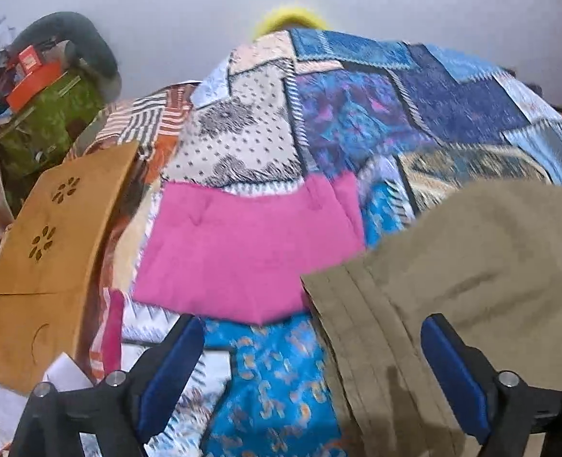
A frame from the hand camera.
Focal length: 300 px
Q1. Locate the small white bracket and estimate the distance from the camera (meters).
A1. not found

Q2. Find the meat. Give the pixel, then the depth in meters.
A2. meat not visible

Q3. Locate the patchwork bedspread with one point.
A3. column 349, row 120

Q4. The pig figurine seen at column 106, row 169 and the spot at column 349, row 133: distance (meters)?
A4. no pig figurine in this image

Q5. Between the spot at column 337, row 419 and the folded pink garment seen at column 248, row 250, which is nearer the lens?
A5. spot at column 337, row 419

